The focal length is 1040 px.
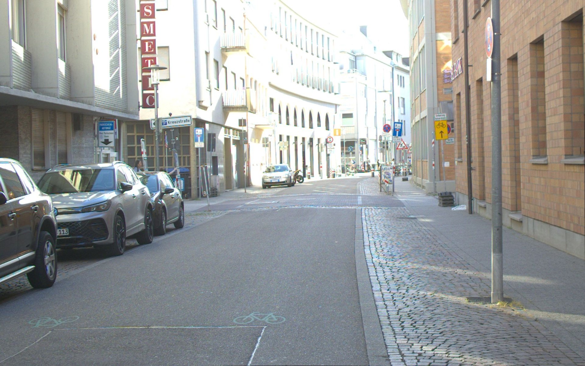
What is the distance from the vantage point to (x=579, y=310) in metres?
10.4

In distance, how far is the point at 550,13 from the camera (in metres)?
17.4

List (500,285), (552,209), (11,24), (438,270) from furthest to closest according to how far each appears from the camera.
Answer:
(11,24) → (552,209) → (438,270) → (500,285)

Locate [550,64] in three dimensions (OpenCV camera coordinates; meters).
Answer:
(4.64, -2.03, 18.64)

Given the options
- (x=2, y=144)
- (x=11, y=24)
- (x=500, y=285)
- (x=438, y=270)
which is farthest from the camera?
(x=2, y=144)

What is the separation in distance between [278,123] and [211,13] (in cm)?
2492

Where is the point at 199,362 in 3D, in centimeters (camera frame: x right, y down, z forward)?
(-70, 140, 805)

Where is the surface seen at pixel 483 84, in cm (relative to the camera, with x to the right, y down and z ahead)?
(520, -254, 2815)

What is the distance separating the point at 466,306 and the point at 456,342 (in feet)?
6.79

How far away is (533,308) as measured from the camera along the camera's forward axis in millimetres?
10759

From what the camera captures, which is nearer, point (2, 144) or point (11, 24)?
point (11, 24)

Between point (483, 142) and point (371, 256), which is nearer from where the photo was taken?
point (371, 256)

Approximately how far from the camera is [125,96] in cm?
3311

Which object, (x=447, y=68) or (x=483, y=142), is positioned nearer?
(x=483, y=142)

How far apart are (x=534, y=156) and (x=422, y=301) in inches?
361

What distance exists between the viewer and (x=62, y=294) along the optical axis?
12.6 m

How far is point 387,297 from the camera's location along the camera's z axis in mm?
11674

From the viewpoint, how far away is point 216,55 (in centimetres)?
4961

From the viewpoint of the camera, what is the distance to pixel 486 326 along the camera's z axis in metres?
9.70

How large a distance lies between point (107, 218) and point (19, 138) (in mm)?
8216

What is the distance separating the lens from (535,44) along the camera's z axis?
19233mm

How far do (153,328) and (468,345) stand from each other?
2916mm

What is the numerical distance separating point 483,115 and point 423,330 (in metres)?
19.6
